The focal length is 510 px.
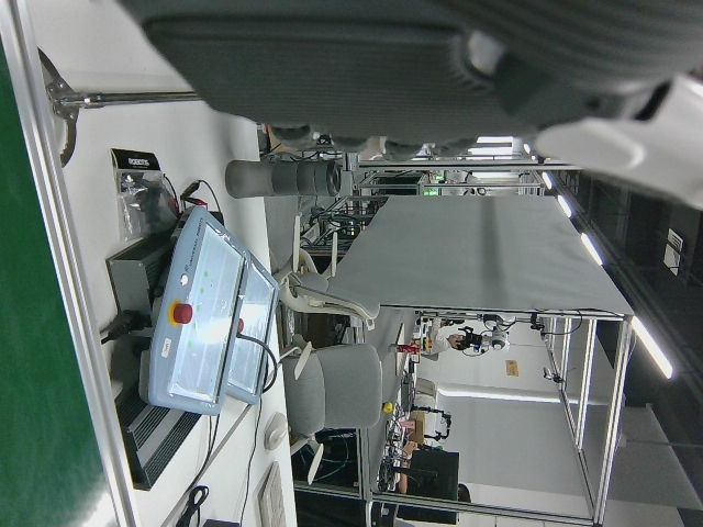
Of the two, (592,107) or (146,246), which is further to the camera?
(146,246)

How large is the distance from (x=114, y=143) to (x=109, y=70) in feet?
0.32

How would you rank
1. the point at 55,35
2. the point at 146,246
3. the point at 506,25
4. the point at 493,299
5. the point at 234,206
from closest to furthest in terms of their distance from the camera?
the point at 506,25 < the point at 55,35 < the point at 146,246 < the point at 234,206 < the point at 493,299

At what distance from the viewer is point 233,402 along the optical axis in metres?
1.08

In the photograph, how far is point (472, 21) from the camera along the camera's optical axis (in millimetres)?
69

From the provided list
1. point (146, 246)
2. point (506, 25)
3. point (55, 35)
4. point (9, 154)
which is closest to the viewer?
point (506, 25)

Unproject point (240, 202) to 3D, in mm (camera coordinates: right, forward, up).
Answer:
(-245, 1098, 127)

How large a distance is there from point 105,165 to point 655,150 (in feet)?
2.44

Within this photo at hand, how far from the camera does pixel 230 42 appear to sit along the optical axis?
8.3 cm

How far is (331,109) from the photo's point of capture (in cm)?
9.5

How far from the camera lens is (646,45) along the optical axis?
0.07 m

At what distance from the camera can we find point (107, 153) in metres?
0.71

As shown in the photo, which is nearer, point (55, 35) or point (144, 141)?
point (55, 35)

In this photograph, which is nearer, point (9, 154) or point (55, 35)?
point (9, 154)

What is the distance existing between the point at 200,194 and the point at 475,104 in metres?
0.91

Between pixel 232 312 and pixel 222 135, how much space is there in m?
0.37

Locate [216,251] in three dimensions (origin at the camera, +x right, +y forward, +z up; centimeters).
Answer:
(-22.6, 84.4, 1.6)

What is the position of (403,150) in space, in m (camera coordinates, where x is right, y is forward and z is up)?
(0.014, 0.143, 0.031)

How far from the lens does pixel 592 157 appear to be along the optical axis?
3.85 inches

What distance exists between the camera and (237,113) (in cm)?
10.2

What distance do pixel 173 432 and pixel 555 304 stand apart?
1.78 meters

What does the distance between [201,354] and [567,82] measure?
790mm

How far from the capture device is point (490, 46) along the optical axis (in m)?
0.08
